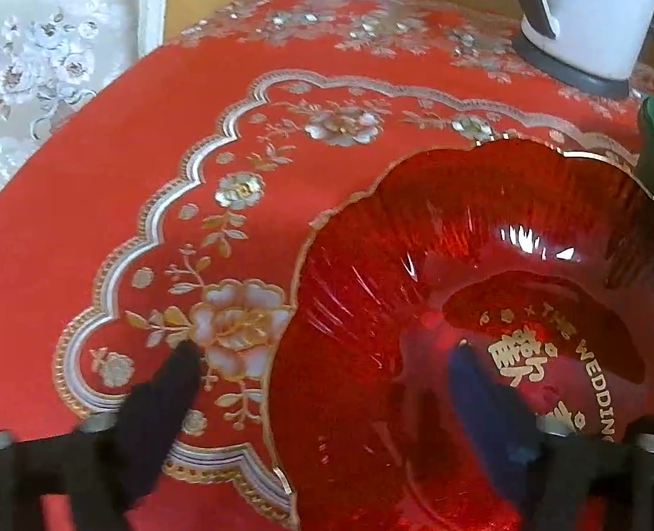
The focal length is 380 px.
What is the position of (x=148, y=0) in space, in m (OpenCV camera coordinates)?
(-0.287, -0.423, 0.453)

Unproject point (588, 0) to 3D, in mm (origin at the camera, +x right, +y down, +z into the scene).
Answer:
(225, -223, 206)

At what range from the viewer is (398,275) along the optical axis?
141 mm

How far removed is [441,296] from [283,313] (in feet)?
0.213

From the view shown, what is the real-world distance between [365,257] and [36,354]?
16.2cm

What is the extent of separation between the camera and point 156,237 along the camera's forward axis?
0.181m

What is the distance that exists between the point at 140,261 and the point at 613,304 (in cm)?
22.9

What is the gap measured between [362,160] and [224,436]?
157 mm

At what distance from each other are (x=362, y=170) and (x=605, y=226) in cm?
12.8

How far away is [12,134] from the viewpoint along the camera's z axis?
0.420 meters

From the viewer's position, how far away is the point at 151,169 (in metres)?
0.213

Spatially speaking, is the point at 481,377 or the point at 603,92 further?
the point at 603,92

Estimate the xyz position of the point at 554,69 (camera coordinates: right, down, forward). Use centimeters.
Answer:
(21.3, -18.1, 27.4)

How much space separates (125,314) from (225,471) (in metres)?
0.084

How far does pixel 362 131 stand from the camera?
22.3 cm

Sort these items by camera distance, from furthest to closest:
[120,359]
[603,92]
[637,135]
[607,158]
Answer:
[603,92] > [637,135] > [607,158] > [120,359]

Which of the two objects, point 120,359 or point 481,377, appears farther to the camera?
point 120,359

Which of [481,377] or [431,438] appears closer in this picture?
[481,377]

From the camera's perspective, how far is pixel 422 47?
29.9 cm

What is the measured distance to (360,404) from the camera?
11.9 centimetres

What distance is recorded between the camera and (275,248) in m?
0.174

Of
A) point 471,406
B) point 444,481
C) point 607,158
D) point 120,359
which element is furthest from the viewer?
point 607,158

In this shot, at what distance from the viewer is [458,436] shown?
0.122 m
